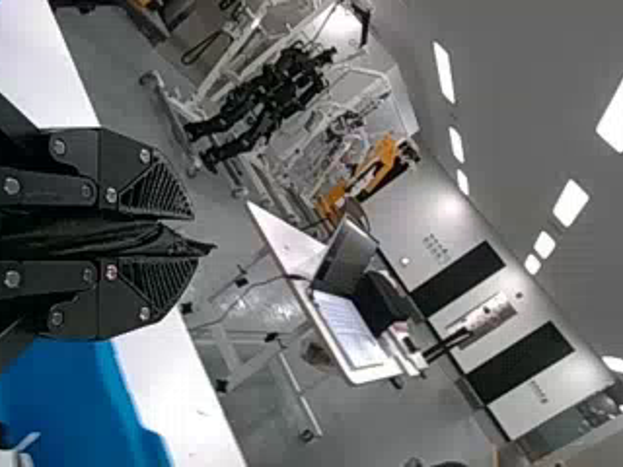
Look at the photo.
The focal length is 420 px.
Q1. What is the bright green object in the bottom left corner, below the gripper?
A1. It's bright blue, not green; it looks like a bin or tray.

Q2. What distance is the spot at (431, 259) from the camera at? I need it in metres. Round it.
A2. 8.3 m.

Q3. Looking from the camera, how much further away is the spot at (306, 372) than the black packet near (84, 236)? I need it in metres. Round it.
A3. 2.5 m.

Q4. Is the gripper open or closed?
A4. Mostly closed, around something black

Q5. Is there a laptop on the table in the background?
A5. Yes, an open laptop is on the table.

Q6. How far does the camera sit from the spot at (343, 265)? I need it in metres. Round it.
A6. 1.3 m.

